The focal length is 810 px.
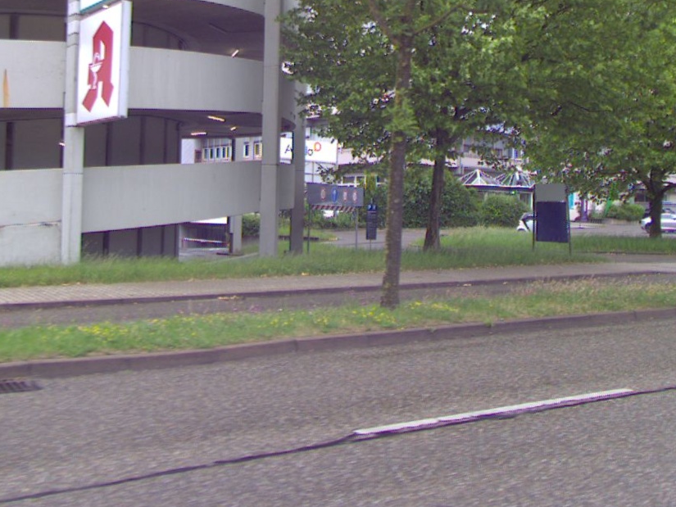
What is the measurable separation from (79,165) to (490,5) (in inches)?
421

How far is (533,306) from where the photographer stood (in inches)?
467

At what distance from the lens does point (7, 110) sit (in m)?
20.7

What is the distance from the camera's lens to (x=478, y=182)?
220ft

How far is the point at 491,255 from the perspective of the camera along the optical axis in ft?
74.9

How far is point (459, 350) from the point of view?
9.09 meters

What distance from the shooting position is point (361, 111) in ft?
73.5

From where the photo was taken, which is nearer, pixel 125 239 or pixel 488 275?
pixel 488 275

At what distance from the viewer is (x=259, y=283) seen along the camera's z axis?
52.6 ft

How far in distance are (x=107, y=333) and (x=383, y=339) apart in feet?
10.7

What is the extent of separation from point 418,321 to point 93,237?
16037 millimetres

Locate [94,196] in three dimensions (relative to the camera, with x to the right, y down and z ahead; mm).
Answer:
(-5905, -1318, 19051)

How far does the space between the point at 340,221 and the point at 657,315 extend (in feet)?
156

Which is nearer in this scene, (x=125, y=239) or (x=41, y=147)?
(x=41, y=147)

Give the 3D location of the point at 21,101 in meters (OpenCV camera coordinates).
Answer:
(-7.24, -3.33, 17.69)

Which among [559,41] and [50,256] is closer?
[50,256]

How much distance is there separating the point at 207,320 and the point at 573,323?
497 centimetres

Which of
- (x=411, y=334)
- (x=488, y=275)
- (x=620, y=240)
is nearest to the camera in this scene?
(x=411, y=334)

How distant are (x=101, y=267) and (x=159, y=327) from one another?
818cm

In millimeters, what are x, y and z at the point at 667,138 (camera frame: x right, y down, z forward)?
(12711, -4354, 32470)

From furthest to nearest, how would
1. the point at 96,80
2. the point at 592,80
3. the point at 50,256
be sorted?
the point at 592,80 → the point at 50,256 → the point at 96,80

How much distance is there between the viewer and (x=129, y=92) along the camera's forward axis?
1951 centimetres

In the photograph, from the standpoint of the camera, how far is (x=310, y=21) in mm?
26242
